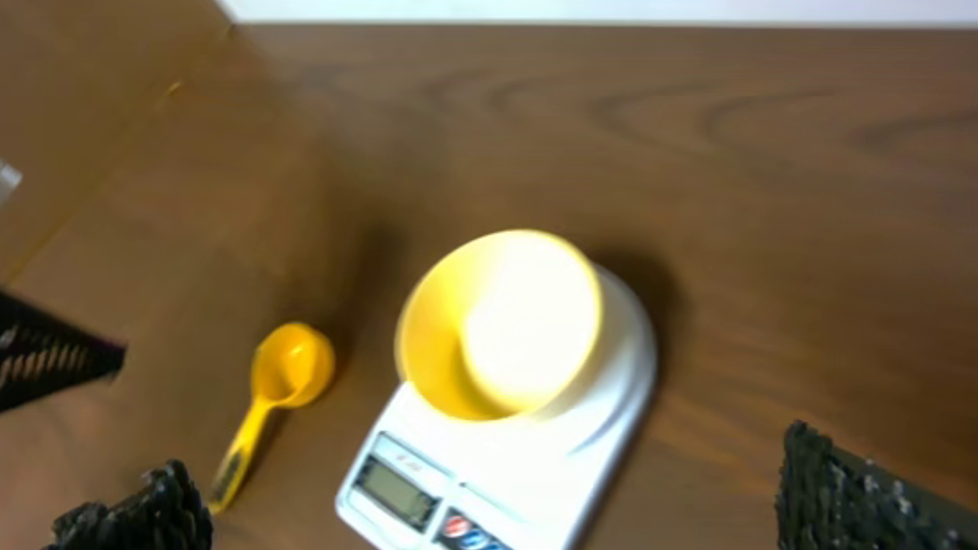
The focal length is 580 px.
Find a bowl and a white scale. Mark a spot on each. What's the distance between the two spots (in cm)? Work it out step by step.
Bowl: pixel (501, 319), depth ≈ 36.8 cm
White scale: pixel (469, 495), depth ≈ 34.3 cm
Gap across the image ≈ 10.6 cm
Depth gap = 36.8 - 34.3 = 2.5 cm
Distance = √(gap across the image² + depth gap²) = √(10.6² + 2.5²) = 10.9 cm
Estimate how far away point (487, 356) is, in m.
0.363
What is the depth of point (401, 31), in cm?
69.5
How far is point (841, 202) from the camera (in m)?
0.361
